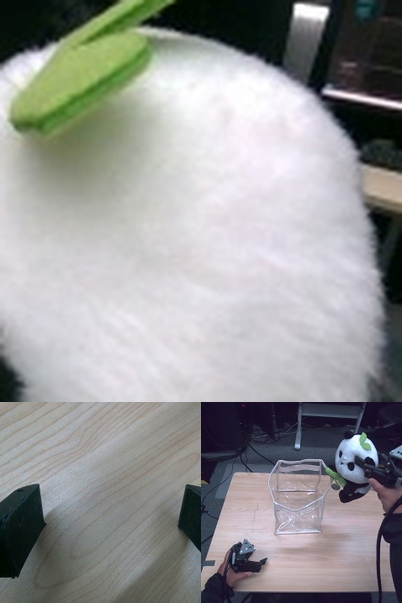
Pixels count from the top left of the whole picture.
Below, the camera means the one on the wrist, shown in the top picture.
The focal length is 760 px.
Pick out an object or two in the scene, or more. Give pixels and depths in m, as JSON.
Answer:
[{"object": "panda plush", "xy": [141, 375], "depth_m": 0.068}]

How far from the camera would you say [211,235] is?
7.7cm

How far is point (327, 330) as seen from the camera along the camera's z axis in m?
0.077

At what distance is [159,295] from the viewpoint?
73 millimetres

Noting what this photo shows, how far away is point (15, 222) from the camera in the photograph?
0.076 metres

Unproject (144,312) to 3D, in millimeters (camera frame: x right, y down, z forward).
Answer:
(-5, 10, 71)

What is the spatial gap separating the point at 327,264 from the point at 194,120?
2.0 centimetres

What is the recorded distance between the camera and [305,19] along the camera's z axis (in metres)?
2.071

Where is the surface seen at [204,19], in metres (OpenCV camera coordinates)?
(-0.003, -0.451, 2.002)

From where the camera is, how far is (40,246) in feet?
0.245

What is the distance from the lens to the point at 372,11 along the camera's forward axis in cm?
182.4

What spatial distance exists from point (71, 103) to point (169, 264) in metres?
0.019

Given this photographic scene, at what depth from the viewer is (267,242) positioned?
7.9 cm

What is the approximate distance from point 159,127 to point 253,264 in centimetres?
1.8
